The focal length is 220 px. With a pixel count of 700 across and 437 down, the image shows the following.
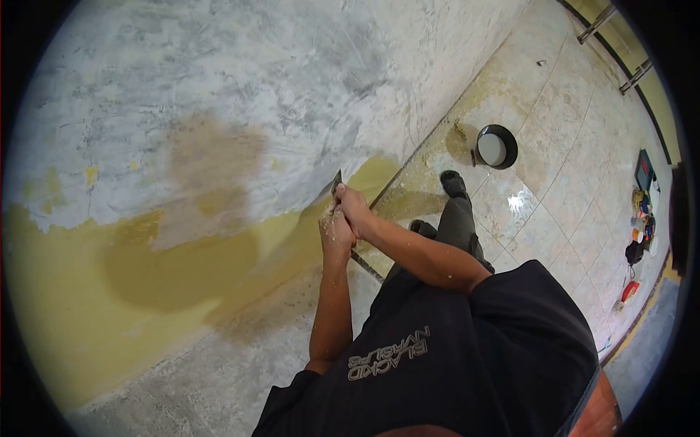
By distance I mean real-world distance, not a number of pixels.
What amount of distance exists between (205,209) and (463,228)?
0.651m

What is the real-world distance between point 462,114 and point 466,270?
115.1cm

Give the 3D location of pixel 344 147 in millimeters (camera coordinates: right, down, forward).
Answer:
(-2, -143, 432)

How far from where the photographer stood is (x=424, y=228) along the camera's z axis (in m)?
1.261

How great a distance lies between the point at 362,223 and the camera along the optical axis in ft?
1.317

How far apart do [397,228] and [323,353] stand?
276mm

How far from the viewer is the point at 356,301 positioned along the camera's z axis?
41.29 inches

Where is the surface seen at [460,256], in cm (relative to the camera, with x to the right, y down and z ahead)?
(19.4, 6.4, 34.0)

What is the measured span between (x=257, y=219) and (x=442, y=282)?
33.5 cm

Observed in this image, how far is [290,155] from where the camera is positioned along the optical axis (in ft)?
0.995

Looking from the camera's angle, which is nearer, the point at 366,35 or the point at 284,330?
the point at 366,35

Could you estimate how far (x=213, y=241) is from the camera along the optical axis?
291 millimetres

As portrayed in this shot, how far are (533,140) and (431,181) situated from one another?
754mm

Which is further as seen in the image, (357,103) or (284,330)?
(284,330)

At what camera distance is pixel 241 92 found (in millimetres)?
159

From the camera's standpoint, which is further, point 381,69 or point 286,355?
point 286,355

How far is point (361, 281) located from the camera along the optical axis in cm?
121.0

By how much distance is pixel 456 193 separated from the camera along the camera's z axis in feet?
3.746

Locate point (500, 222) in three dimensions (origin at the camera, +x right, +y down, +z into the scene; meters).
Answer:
(0.929, 0.020, 1.108)

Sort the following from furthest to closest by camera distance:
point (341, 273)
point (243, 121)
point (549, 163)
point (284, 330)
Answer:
point (549, 163) → point (284, 330) → point (341, 273) → point (243, 121)

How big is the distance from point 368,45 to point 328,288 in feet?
1.291

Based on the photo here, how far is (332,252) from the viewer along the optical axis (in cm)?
39.0

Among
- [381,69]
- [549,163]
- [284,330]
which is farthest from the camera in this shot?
[549,163]
